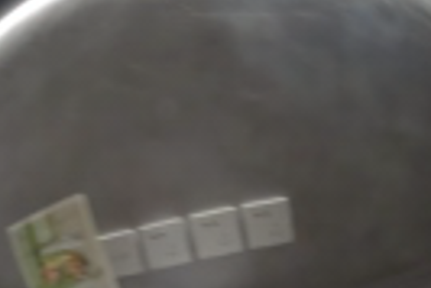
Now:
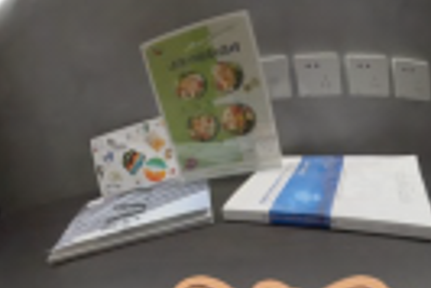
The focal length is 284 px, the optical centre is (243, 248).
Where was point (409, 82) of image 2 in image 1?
[264, 228]
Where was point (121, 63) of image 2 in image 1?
[4, 234]
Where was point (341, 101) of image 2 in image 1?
[194, 266]
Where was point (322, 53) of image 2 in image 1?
[167, 220]
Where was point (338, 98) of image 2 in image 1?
[189, 264]
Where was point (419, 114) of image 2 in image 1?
[281, 258]
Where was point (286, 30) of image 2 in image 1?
[131, 199]
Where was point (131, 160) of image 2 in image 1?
out of view
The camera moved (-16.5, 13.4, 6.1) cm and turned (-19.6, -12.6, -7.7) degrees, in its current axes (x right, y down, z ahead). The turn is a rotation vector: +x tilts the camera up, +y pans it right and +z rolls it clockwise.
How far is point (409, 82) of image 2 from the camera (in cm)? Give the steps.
Same point in image 1: (264, 228)
Lens distortion: too large to triangulate
Estimated depth ≈ 42.9 cm
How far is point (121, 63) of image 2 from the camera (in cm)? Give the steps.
Same point in image 1: (4, 234)
Lens distortion: too large to triangulate
Estimated depth ≈ 49.3 cm
